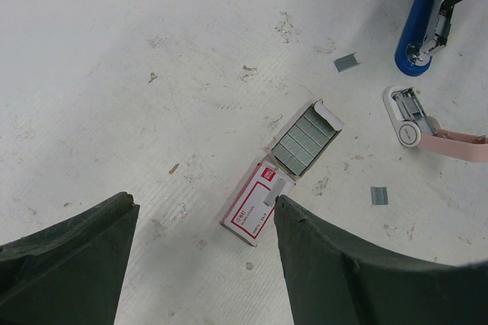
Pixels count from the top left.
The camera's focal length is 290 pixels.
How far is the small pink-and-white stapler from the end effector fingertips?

~24.8 centimetres.

